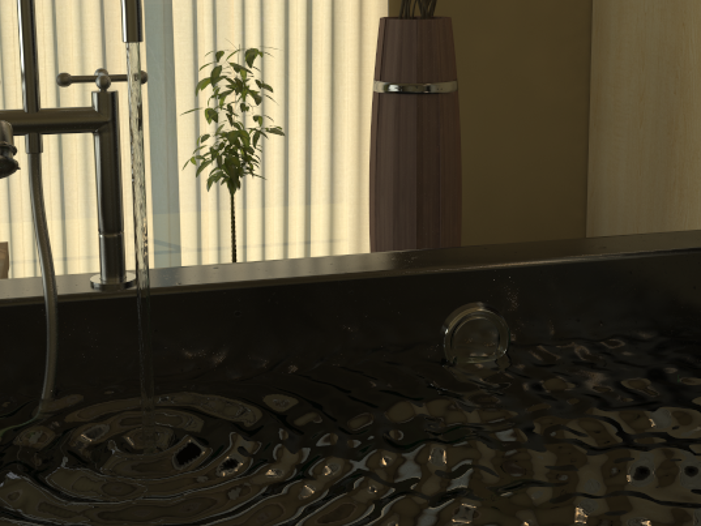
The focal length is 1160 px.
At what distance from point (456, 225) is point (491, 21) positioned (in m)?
0.98

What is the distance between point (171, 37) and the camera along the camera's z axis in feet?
11.1

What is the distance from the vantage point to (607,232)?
376cm

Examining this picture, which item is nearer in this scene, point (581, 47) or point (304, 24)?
point (304, 24)

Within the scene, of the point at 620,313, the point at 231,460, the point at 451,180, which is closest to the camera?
the point at 231,460

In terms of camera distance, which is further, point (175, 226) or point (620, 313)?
point (175, 226)

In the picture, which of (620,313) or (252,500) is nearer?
(252,500)

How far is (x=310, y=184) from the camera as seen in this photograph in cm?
360

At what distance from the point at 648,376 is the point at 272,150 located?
7.56 feet

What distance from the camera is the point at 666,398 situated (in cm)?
130

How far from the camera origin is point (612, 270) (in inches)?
58.1

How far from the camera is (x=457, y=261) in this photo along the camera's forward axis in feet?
4.74

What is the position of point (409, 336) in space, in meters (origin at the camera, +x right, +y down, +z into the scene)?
(0.07, 0.09, 1.43)

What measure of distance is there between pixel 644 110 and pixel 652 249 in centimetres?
206

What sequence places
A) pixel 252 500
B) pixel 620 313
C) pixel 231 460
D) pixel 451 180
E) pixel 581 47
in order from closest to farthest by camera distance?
pixel 252 500 → pixel 231 460 → pixel 620 313 → pixel 451 180 → pixel 581 47

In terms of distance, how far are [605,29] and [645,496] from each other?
280cm

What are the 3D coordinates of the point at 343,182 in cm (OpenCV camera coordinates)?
(-2, -25, 362)

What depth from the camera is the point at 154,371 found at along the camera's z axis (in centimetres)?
136

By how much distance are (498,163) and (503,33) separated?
0.43m

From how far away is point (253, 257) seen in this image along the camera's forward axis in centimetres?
363

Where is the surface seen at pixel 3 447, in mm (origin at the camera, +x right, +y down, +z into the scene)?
(-354, 186, 1206)

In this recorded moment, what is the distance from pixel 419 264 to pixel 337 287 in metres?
0.11

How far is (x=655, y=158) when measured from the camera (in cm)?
340
